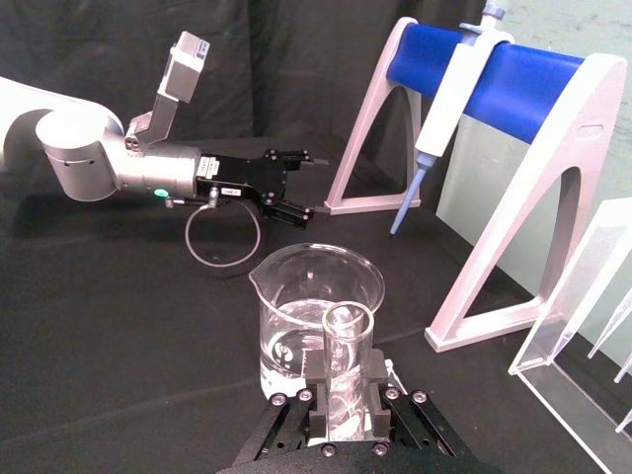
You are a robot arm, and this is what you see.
Measured point to point, the tube at pixel (346, 370) and point (231, 428) are 21.2 cm apart.
The distance between the lens and the tube at pixel (346, 370) is 14.0 cm.
In this image, the depth of point (510, 330) is roughly 41.9 cm.
The distance from the camera to point (264, 304) comes out to 25.9 cm.
In this image, point (272, 100) is behind point (167, 372) by roughly 49.8 cm.
Looking at point (231, 428) and point (275, 24), what sits nearer the lens is point (231, 428).
The range from the camera to point (420, 271) is 50.8 cm.
